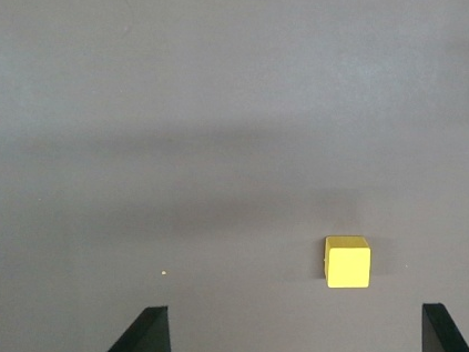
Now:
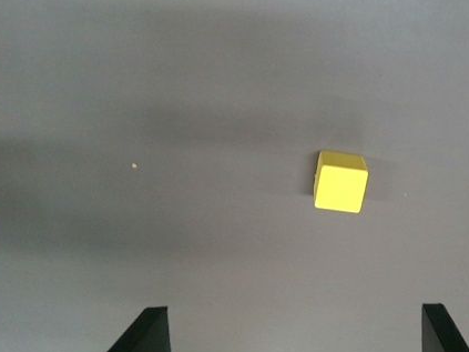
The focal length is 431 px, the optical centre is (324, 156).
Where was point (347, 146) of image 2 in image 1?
[348, 229]
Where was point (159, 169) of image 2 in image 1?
[185, 272]
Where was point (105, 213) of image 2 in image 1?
hidden
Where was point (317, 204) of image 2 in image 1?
[330, 285]
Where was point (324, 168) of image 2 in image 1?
[331, 250]
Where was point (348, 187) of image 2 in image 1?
[355, 264]
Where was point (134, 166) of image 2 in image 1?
[164, 272]
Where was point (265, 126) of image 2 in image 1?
[276, 221]
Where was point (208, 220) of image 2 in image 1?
[233, 314]
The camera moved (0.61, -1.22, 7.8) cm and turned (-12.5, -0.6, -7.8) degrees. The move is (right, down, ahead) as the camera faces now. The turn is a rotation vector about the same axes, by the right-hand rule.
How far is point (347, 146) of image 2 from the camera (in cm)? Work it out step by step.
Match in image 1: (348, 229)
Lens distortion: small
With the camera's turn undone = (348, 229) rotated by (12.5, 0.6, 7.8) degrees = (349, 137)
Shift in y = 137 - 146 = -9 px, too small to triangulate
Estimated depth ≈ 48.5 cm
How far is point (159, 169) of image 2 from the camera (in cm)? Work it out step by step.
Match in image 1: (185, 272)
Lens distortion: small
With the camera's turn undone = (185, 272) rotated by (12.5, 0.6, 7.8) degrees = (186, 157)
Shift in x = 186 - 159 = 27 px
Pixels from centre = 186 - 324 = -138 px
Depth = (focal length × move right - pixels from centre × move ahead) / shift = (431 × 0.61 - (-138) × 7.8) / 27 = (262.91 - (-1076.4)) / 27 = 1339.31 / 27 = 49.6 cm
